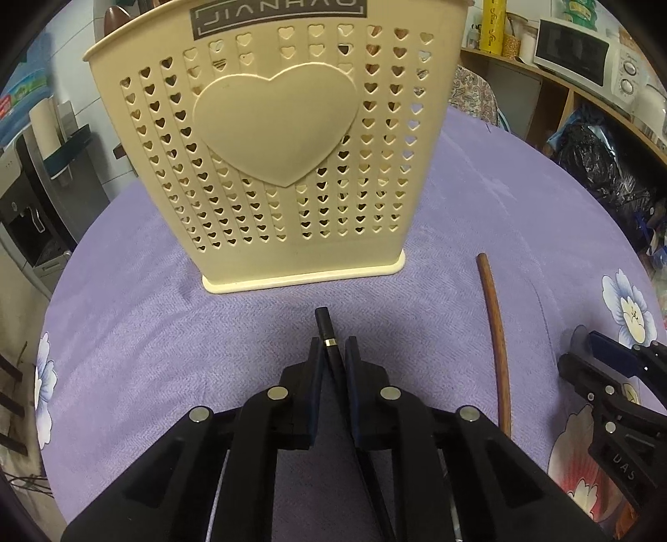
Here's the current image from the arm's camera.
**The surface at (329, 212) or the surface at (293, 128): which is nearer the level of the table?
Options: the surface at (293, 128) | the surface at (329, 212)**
the surface at (329, 212)

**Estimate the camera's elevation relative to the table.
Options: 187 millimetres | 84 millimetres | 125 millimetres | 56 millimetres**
125 millimetres

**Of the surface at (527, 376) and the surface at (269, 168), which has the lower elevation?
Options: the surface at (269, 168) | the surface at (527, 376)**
the surface at (527, 376)

